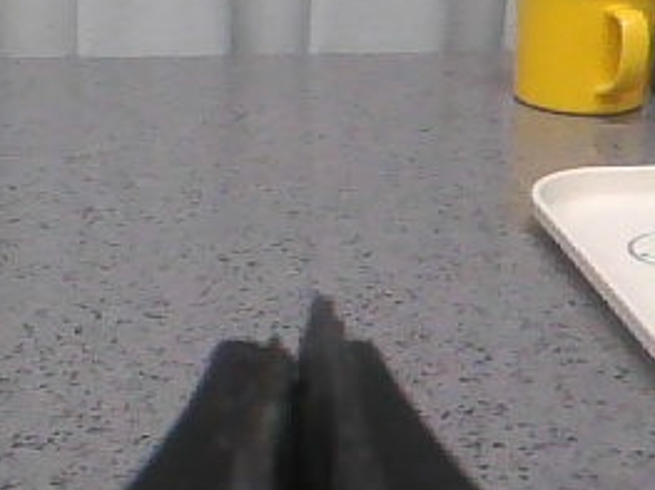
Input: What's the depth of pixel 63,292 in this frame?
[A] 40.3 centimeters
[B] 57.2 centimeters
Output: A
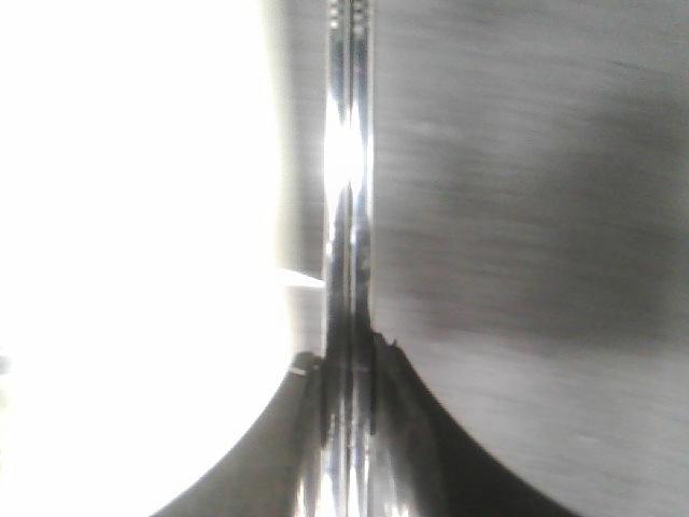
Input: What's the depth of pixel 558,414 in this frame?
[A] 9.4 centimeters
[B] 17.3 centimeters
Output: B
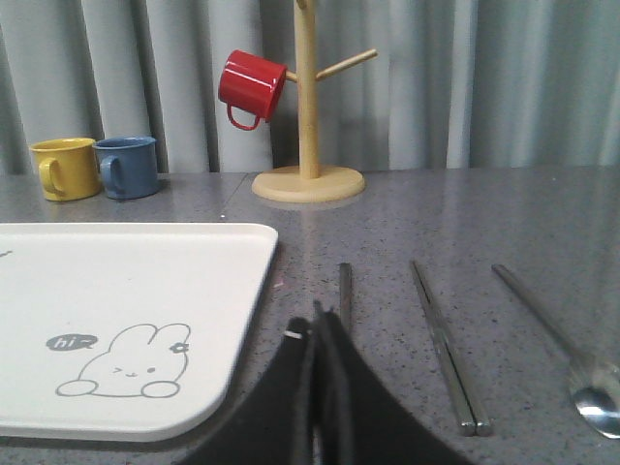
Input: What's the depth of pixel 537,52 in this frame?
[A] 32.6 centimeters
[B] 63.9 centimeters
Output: B
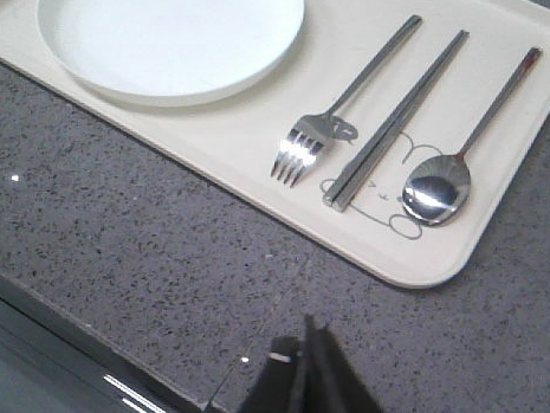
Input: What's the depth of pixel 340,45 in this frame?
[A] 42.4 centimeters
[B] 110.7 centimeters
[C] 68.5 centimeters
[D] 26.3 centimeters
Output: A
